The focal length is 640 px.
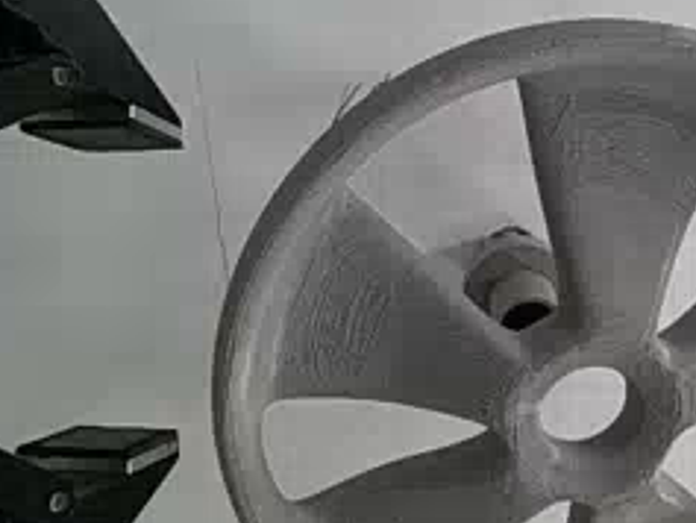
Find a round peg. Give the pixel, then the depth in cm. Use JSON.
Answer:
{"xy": [518, 283], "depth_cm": 31.5}

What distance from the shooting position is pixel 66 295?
48.2 centimetres

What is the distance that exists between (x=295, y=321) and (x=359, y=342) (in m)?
0.025

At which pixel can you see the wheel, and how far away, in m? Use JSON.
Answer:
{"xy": [386, 295], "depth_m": 0.236}

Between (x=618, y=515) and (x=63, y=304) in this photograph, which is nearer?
(x=618, y=515)

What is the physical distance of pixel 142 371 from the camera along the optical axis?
1.617 ft

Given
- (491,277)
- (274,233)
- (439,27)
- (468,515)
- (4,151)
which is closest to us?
(274,233)

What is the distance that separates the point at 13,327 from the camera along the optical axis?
0.496 meters

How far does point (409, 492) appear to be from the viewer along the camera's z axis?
0.262 m

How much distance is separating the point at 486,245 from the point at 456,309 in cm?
16.1

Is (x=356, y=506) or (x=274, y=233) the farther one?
(x=356, y=506)

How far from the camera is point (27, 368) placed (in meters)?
0.505

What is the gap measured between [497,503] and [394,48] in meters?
0.277

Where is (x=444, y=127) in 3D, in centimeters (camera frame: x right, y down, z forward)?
(6.4, -8.6, 40.8)

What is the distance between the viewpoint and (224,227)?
45.1cm

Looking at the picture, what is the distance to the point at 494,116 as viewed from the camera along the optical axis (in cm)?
40.1

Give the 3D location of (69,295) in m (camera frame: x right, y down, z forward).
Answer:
(-0.194, 0.025, 0.482)

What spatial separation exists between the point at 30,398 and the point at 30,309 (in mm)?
72

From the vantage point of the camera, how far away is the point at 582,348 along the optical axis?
227 mm
